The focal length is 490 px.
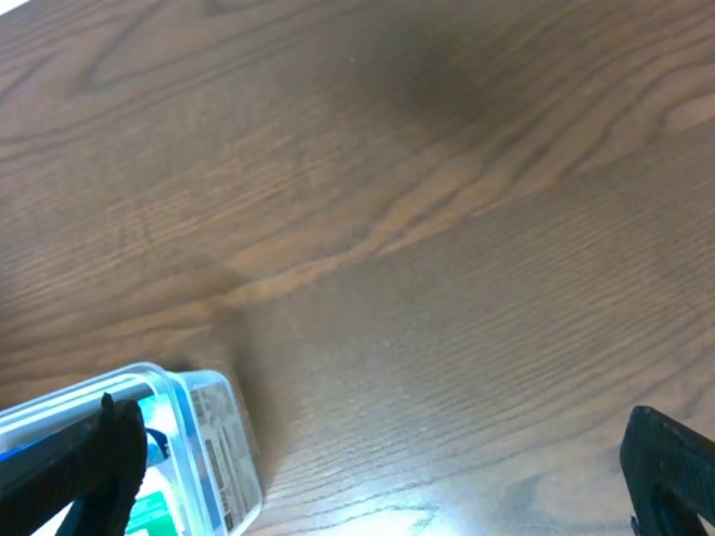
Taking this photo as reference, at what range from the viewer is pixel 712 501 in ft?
0.22

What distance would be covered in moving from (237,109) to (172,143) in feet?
0.20

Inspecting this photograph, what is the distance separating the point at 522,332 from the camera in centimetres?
33.5

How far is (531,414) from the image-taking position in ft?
1.07

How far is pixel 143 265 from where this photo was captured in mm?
400

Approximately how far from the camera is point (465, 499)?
330mm

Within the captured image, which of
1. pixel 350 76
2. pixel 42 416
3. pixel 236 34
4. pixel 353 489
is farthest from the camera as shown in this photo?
pixel 236 34

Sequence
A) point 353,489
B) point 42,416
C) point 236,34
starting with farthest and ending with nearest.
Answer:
point 236,34, point 353,489, point 42,416

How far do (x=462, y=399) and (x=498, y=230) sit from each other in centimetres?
12.4

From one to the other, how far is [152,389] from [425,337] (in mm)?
180

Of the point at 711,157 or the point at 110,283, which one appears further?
the point at 110,283

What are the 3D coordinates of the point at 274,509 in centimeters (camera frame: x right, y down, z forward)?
(-6.0, 17.7, 35.6)

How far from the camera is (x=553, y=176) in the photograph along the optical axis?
0.34 m

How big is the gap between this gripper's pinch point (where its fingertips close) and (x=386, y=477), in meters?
0.27

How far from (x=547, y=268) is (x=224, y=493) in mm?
260

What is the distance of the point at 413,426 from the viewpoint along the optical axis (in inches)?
13.50

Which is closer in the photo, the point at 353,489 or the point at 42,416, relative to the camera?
the point at 42,416

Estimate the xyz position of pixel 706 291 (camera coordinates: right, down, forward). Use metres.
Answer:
(0.237, 0.016, 0.313)

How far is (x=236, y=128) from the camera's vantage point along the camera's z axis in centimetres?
39.8

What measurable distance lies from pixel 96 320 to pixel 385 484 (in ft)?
0.87

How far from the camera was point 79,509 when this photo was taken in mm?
83

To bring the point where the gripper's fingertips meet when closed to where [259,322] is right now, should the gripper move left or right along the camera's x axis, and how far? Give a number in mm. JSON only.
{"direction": "left", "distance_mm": 79}

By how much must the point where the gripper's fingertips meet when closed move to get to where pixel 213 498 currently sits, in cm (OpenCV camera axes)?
(-8.9, 10.1, 19.4)

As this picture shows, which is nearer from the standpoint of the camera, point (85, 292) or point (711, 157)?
point (711, 157)

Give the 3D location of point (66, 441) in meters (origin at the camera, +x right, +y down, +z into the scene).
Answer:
(-0.041, 0.024, 0.069)

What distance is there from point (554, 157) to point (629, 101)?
0.219ft

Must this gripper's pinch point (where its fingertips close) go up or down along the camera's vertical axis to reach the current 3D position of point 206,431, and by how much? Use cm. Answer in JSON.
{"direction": "down", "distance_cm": 6.7}
